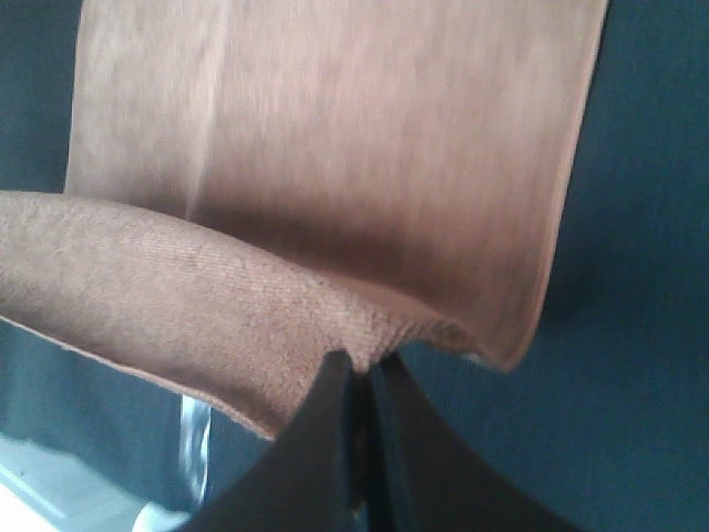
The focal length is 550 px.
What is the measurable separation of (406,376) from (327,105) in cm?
19.7

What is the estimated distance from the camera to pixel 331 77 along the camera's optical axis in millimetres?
273

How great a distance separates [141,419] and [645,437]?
0.925ft

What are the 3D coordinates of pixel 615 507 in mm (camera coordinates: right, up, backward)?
(99, -99, -214)

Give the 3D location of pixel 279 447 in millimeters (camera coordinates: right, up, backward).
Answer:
(-11, -29, -80)

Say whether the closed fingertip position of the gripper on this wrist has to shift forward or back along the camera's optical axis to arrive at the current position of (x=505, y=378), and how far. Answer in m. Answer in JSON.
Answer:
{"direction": "forward", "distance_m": 0.114}

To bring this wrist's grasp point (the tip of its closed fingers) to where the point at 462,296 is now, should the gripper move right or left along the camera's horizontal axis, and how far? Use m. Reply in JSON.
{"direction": "right", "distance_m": 0.046}

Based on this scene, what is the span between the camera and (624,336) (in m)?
0.21

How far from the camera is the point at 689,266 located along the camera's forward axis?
201 millimetres

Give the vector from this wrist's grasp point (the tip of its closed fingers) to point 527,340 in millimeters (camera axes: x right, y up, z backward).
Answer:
(70, -7, -106)

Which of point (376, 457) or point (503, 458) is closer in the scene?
point (376, 457)

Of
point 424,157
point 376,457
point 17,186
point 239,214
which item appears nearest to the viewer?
point 376,457

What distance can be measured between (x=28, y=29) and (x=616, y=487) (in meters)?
0.47

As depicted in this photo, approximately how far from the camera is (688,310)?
20.1cm

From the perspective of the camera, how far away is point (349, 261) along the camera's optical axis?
26.7 centimetres

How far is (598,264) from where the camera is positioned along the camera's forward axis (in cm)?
21.6

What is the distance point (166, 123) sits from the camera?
33.2 cm

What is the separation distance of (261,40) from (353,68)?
0.200ft

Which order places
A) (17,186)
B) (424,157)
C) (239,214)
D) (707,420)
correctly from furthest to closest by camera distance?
(17,186), (239,214), (424,157), (707,420)

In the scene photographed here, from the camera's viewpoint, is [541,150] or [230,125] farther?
[230,125]

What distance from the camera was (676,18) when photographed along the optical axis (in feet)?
0.66

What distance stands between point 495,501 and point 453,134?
0.641 feet

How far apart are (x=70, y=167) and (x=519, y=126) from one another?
303mm

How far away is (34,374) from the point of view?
40.6 cm

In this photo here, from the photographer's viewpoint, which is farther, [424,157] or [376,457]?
[424,157]

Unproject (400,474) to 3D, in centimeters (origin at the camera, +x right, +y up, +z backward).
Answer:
(0.6, -3.0, -7.2)

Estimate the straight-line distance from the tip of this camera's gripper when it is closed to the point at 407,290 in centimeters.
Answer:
13.2
